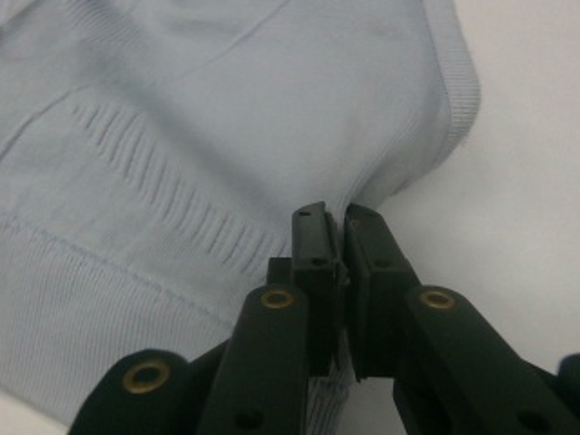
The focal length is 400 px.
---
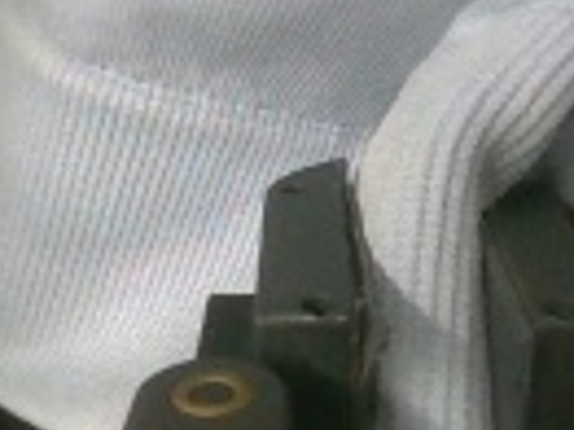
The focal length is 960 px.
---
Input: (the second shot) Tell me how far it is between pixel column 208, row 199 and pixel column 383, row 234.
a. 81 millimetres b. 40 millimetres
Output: b. 40 millimetres
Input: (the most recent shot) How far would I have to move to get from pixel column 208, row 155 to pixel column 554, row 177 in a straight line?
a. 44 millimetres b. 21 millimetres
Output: a. 44 millimetres
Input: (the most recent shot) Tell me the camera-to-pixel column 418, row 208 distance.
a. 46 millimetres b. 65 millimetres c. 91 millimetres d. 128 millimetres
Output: c. 91 millimetres
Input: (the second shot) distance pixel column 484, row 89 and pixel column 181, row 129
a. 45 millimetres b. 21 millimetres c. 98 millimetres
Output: a. 45 millimetres
